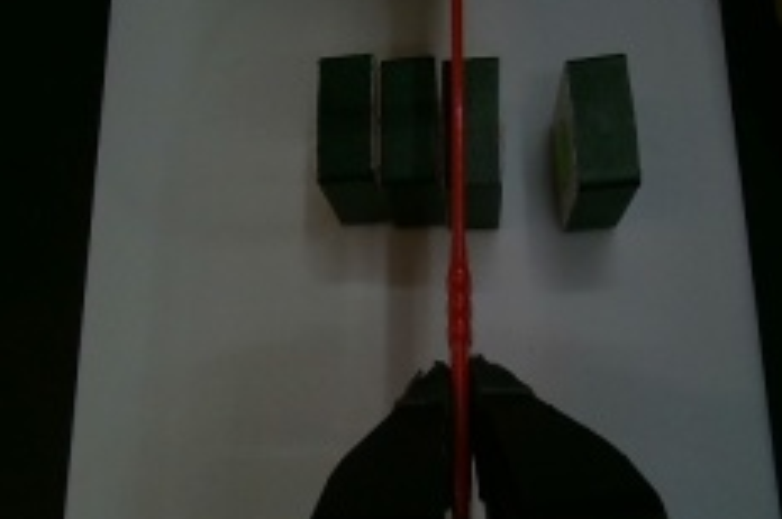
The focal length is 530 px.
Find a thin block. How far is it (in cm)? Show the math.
Location: (345, 99)
Edges: (319, 142), (376, 138)
Size in the image = √((376 - 319)² + (142 - 138)²) = 57 px
Actual size ≈ 1.8 cm
Depth = focal length × actual size / size in the image = 530 × 1.8 / 57 = 16.7 cm
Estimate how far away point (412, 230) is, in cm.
18.8
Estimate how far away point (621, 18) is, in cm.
19.4
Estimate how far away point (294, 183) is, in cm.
19.5
